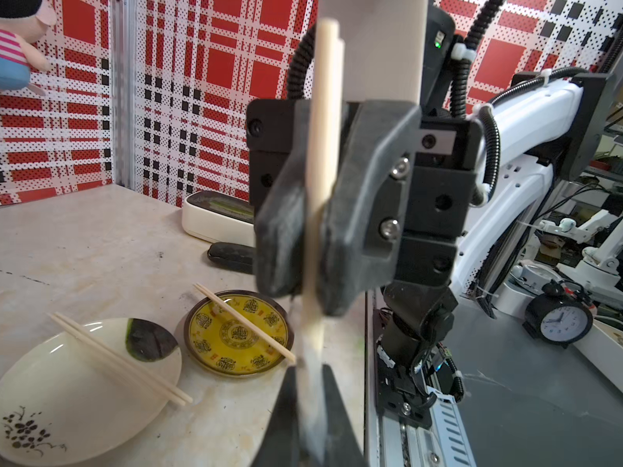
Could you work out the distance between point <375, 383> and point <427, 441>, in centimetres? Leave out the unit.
7.9
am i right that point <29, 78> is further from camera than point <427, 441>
yes
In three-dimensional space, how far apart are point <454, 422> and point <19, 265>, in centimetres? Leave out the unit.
63.6
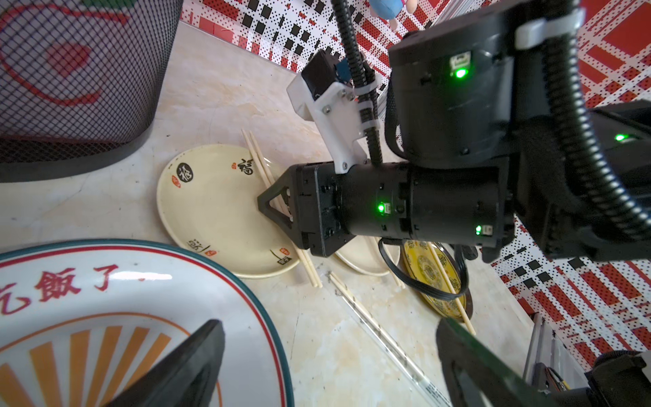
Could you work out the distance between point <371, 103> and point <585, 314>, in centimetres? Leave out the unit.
71.5
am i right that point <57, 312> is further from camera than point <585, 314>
no
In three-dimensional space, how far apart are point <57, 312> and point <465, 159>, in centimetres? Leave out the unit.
22.5
